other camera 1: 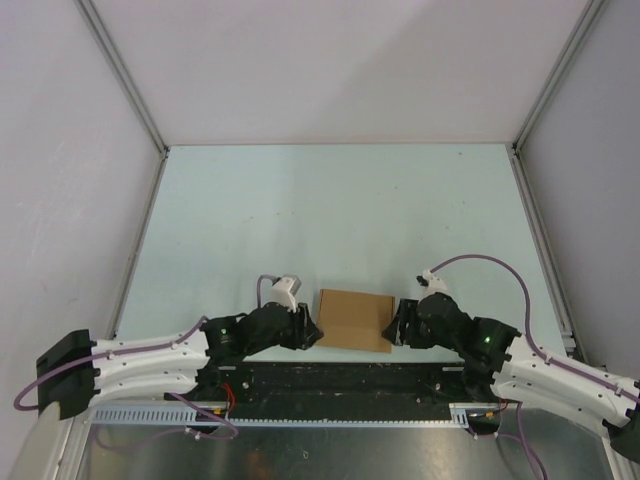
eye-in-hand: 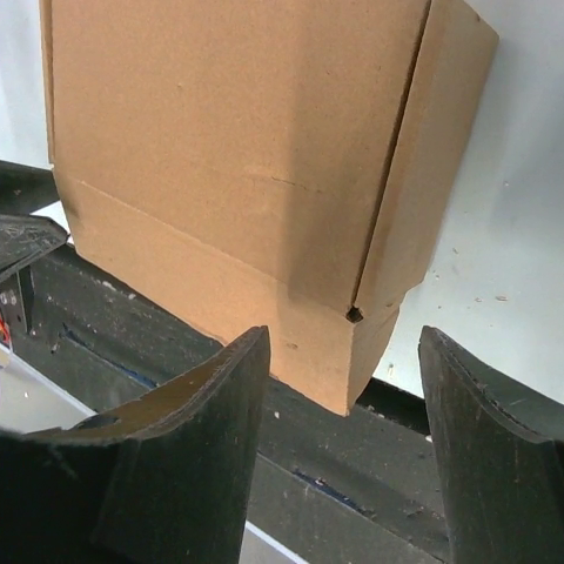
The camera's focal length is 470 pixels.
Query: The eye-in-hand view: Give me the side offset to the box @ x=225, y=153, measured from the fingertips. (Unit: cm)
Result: 4.1 cm left
